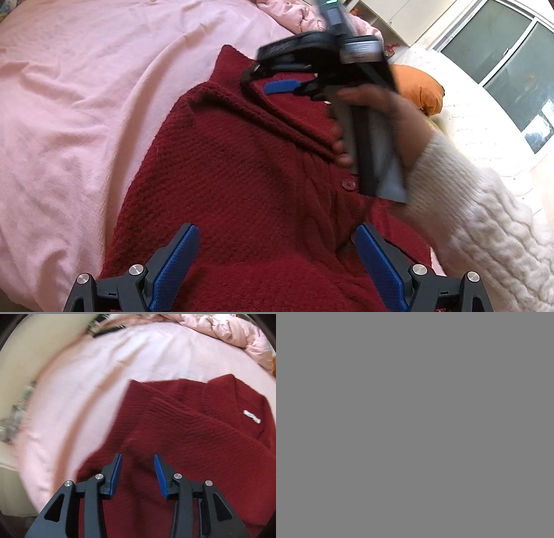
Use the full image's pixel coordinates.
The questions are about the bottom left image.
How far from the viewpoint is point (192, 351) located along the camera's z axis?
22.6cm

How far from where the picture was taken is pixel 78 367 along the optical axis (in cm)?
30.7

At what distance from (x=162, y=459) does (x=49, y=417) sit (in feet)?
1.044

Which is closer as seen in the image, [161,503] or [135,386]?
[161,503]

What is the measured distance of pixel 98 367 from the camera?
259 mm

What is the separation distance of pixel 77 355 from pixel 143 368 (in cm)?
41.4

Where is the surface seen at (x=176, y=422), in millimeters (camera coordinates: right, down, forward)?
(53, -9, 138)

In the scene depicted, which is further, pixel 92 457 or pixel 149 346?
pixel 149 346

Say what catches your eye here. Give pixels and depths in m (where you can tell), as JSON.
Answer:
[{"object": "cardigan", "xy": [198, 426], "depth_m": 0.129}, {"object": "white neck label", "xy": [252, 416]}, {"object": "pink quilted duvet", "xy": [232, 329]}]

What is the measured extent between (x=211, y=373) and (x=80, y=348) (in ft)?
2.125

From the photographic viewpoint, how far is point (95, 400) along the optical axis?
205 millimetres

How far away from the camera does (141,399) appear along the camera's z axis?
0.548 ft

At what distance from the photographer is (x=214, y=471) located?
0.343 feet

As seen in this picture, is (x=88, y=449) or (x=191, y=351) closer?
(x=88, y=449)

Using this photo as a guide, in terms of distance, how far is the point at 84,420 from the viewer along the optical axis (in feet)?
0.628

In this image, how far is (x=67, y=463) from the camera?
16.3 centimetres

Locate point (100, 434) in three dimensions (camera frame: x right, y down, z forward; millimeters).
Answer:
(-64, 9, 175)

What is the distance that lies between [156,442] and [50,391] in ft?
1.472
